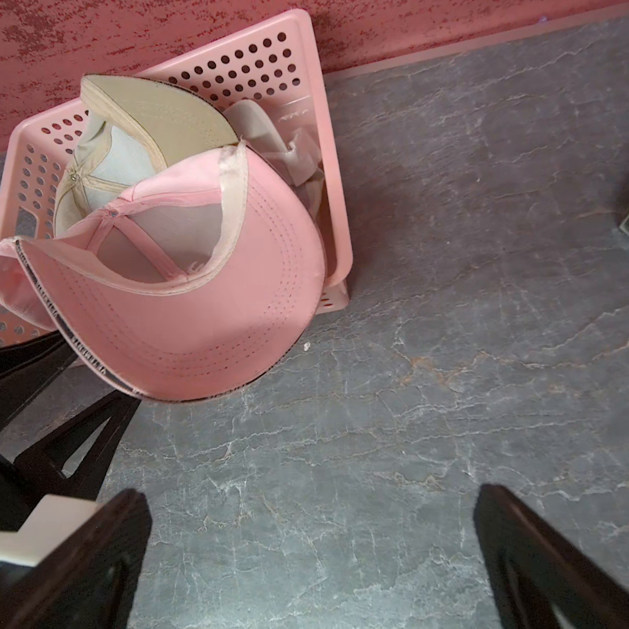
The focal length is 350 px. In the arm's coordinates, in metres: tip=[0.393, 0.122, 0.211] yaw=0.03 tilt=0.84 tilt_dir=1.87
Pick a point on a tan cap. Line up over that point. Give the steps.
Tan cap: at (160, 120)
Where the gripper would land: (380, 466)
Offset right in the picture: about -0.172 m
Offset up in the picture: about 0.269 m
Picture right, in the arm's axes = (cos(yaw), sin(yaw)) = (cos(0.03), sin(0.03)) = (1.000, 0.030)
Picture up, in the arm's axes = (-sin(yaw), cos(yaw)) = (-0.030, 1.000)
Move = offset right * picture right + offset up * picture up = -0.172 * (1.000, 0.030) + 0.269 * (-0.030, 1.000) = (-0.180, 0.264) m
Goal = tip + move = (0.393, 0.122) + (-0.180, 0.264) = (0.213, 0.386) m
Distance to move = sqrt((-0.180)^2 + 0.264^2) = 0.320 m
Lined up to begin with (within 0.02 m)? 0.320 >= 0.02, so no
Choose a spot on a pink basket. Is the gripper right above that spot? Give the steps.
Pink basket: at (332, 163)
Where the gripper would land: (380, 466)
Offset right in the picture: about -0.016 m
Offset up in the picture: about 0.200 m
Picture right, in the arm's axes = (cos(yaw), sin(yaw)) = (cos(0.03), sin(0.03)) = (1.000, 0.030)
Picture up, in the arm's axes = (-sin(yaw), cos(yaw)) = (-0.030, 1.000)
Move = offset right * picture right + offset up * picture up = -0.016 * (1.000, 0.030) + 0.200 * (-0.030, 1.000) = (-0.022, 0.200) m
Goal = tip + move = (0.393, 0.122) + (-0.022, 0.200) = (0.371, 0.322) m
Distance to move = sqrt((-0.022)^2 + 0.200^2) = 0.201 m
Lined up (within 0.02 m)? 0.201 >= 0.02, so no
